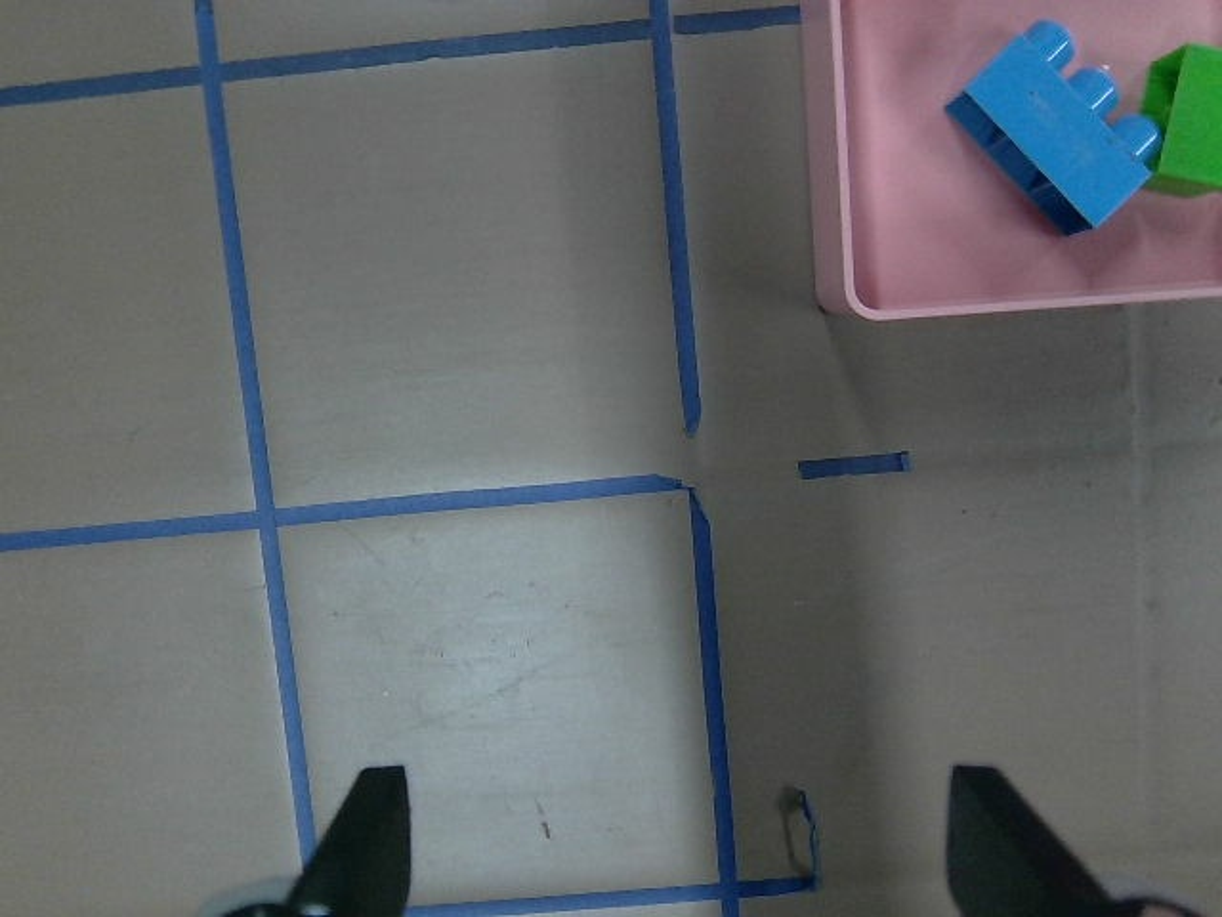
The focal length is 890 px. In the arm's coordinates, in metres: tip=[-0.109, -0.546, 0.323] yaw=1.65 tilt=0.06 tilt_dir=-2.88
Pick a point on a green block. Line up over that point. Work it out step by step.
Green block: pixel (1180, 104)
Spot straight below the gripper: (650, 533)
Offset right in the image: about 0.260 m
Offset up in the image: about 0.211 m
Image right, in the arm's axes = (cos(yaw), sin(yaw)) = (cos(1.65), sin(1.65)) = (-0.079, 0.997)
Image up, in the arm's axes = (-sin(yaw), cos(yaw)) = (-0.997, -0.079)
Move = offset right * image right + offset up * image up = 0.260 * (-0.079, 0.997) + 0.211 * (-0.997, -0.079) = (-0.231, 0.243) m
Goal = tip + move = (-0.109, -0.546) + (-0.231, 0.243) = (-0.340, -0.303) m
Length of the move = sqrt((-0.231)^2 + 0.243^2) = 0.335 m
Lined up already (within 0.02 m)? 0.335 >= 0.02, so no
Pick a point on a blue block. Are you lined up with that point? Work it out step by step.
Blue block: pixel (1037, 123)
Spot straight below the gripper: (650, 533)
Offset right in the image: about 0.191 m
Offset up in the image: about 0.203 m
Image right, in the arm's axes = (cos(yaw), sin(yaw)) = (cos(1.65), sin(1.65)) = (-0.079, 0.997)
Image up, in the arm's axes = (-sin(yaw), cos(yaw)) = (-0.997, -0.079)
Move = offset right * image right + offset up * image up = 0.191 * (-0.079, 0.997) + 0.203 * (-0.997, -0.079) = (-0.217, 0.174) m
Goal = tip + move = (-0.109, -0.546) + (-0.217, 0.174) = (-0.326, -0.372) m
Length of the move = sqrt((-0.217)^2 + 0.174^2) = 0.278 m
Lined up (within 0.02 m)? 0.278 >= 0.02, so no
